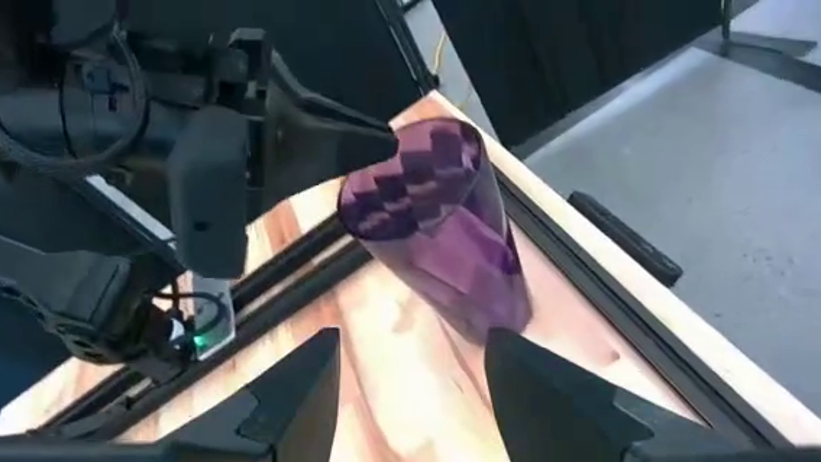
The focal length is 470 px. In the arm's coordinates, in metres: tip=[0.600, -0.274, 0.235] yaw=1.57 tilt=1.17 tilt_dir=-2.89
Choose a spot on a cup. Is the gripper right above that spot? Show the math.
Cup: pixel (445, 217)
Spot straight below the gripper: below the picture
Gap right in the picture: about -0.009 m
Gap up in the picture: about 0.121 m
Picture right, in the arm's axes = (cos(yaw), sin(yaw)) = (cos(1.57), sin(1.57)) = (0.001, 1.000)
Picture up, in the arm's axes = (-sin(yaw), cos(yaw)) = (-1.000, 0.001)
Move = gap right * picture right + gap up * picture up = -0.009 * (0.001, 1.000) + 0.121 * (-1.000, 0.001) = (-0.121, -0.009) m
New position = tip + move = (0.600, -0.274) + (-0.121, -0.009) = (0.479, -0.283) m
Length of the move = sqrt((-0.121)^2 + (-0.009)^2) = 0.121 m
Lined up (within 0.02 m)? 0.121 >= 0.02, so no
